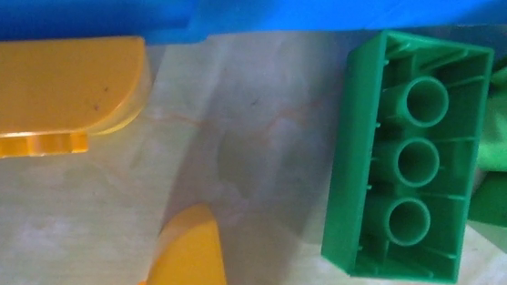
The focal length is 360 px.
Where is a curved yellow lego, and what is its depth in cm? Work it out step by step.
Pixel: (2, 98)
Endpoints: (34, 41), (39, 155)
Apparent size = √((39 − 34)² + (155 − 41)²) = 114 px
Physical size ≈ 2.4 cm
Depth = focal length × physical size / apparent size = 360 × 2.4 / 114 = 7.6 cm
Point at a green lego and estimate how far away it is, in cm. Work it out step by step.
Pixel: (414, 90)
Endpoints: (387, 278), (423, 37)
Apparent size = √((423 − 387)² + (278 − 37)²) = 244 px
Physical size ≈ 6.3 cm
Depth = focal length × physical size / apparent size = 360 × 6.3 / 244 = 9.3 cm
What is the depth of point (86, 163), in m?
0.11
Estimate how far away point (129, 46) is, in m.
0.07
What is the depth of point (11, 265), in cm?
10.6
